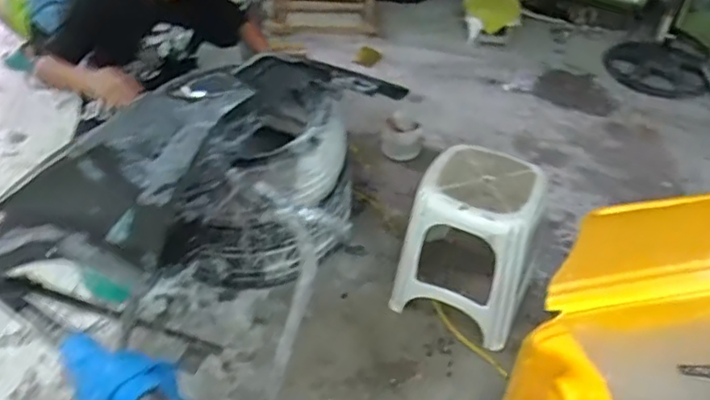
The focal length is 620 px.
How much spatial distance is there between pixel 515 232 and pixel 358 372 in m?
0.62

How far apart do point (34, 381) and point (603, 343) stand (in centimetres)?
147.5

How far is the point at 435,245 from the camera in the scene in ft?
6.95

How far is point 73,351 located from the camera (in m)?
0.86

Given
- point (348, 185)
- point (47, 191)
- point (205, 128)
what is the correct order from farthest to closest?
point (348, 185) > point (205, 128) > point (47, 191)

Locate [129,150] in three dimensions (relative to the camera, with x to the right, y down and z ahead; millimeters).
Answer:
(-387, -85, 1066)

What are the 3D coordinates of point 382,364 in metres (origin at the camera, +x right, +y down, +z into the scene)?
(0.082, 0.485, 1.834)

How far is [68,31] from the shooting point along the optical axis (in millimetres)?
1901

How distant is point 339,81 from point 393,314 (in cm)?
73.5

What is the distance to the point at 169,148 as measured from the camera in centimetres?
106.5

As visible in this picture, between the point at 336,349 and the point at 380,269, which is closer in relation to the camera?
the point at 336,349

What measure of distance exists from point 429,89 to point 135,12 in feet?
4.61

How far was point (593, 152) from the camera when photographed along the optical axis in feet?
8.61

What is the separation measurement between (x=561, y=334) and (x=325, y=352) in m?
1.08

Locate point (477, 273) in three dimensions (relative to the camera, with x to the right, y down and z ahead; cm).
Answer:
(40.6, 24.5, 206.2)

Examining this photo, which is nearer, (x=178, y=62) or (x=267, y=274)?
(x=267, y=274)

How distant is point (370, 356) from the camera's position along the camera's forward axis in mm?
1837

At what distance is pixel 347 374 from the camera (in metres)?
1.81

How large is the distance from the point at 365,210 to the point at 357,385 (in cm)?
74.2

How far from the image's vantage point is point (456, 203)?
1.60 m

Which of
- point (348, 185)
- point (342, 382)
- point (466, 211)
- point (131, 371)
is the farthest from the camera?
point (348, 185)

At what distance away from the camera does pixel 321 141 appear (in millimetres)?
1770

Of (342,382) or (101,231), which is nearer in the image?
(101,231)
